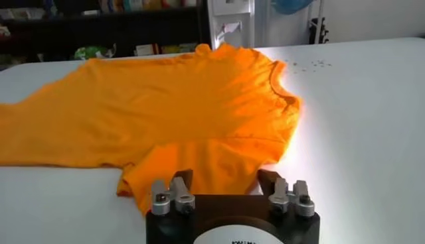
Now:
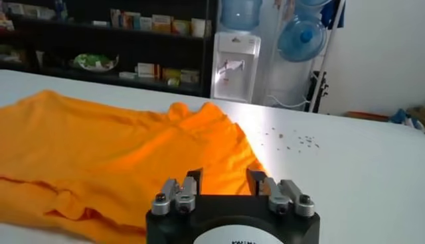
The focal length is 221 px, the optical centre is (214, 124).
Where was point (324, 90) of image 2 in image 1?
[324, 37]
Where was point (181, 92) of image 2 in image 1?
hidden
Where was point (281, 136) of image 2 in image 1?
[295, 64]
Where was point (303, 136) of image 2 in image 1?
[315, 60]
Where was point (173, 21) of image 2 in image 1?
out of view
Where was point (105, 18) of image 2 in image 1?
[94, 7]
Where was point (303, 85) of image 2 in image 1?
[303, 36]
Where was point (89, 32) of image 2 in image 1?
[83, 23]
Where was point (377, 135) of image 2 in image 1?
[383, 49]
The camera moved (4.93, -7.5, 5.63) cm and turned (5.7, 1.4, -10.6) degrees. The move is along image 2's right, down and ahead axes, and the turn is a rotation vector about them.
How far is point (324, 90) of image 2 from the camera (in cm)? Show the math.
In image 1: (324, 37)
Lens distortion: small
With the camera's turn undone = (324, 37) rotated by (-5.7, -1.4, 10.6) degrees = (326, 82)
Disparity in y = 82 - 90 = -8 px, too small to triangulate
Estimated depth: about 165.5 cm
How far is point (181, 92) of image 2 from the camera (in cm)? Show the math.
In image 1: hidden, so can't triangulate
Estimated depth: about 166.3 cm
